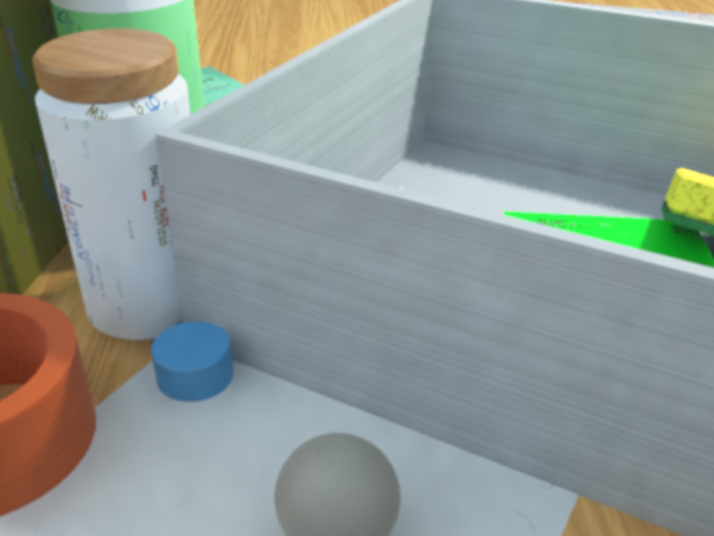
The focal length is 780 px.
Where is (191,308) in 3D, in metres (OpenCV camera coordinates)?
(-0.086, 0.021, 0.400)

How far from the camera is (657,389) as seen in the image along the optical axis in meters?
0.288

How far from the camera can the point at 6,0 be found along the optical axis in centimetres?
41.4

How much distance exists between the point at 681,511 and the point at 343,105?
0.988ft

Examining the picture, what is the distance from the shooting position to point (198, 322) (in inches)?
15.60

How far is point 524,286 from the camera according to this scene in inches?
11.61

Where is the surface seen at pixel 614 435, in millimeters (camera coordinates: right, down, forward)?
(102, 66, 308)

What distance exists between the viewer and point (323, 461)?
11.13 inches

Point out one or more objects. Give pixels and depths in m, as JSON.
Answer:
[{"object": "jar", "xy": [114, 170], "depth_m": 0.355}]

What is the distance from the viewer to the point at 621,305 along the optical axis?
279mm

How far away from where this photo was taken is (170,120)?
359mm

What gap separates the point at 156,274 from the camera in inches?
15.36
